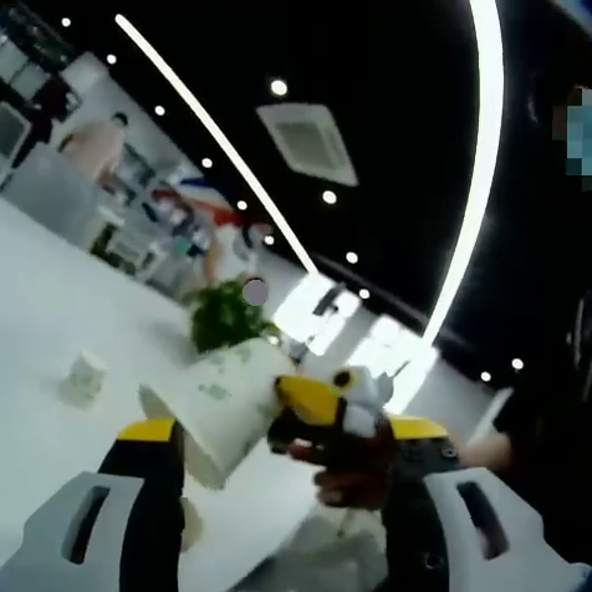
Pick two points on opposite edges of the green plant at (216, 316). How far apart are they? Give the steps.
True span ≈ 23.5 cm
Edge pixels: (191, 324), (257, 306)
Apparent span = √((257 − 191)² + (324 − 306)²) = 68 px
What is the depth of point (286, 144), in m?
2.328
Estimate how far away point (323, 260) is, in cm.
555.9
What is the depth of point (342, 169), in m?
2.161
